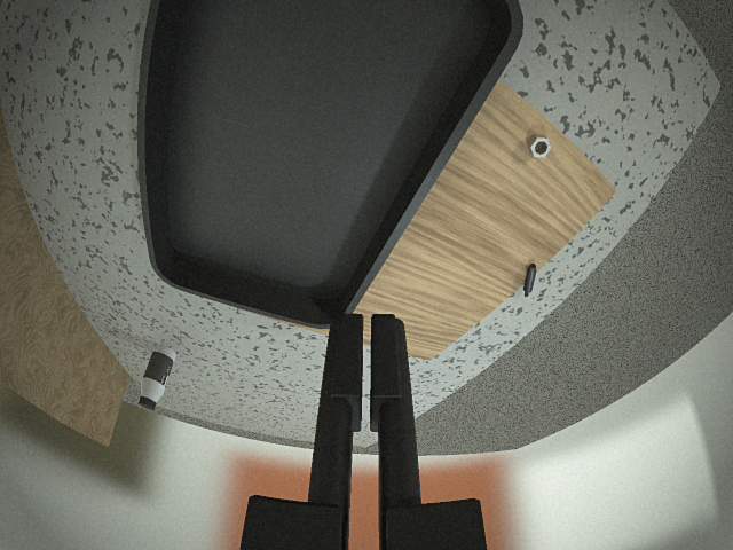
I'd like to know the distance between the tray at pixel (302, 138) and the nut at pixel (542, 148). I'd say 17.9 cm.
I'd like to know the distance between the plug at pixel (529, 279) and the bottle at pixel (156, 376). I'd say 55.1 cm.
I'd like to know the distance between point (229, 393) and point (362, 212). I'd say 53.4 cm.
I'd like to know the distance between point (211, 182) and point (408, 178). I'd say 15.7 cm.
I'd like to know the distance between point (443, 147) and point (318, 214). I'd say 11.8 cm.
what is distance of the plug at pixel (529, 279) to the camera Its depth is about 28.4 cm.
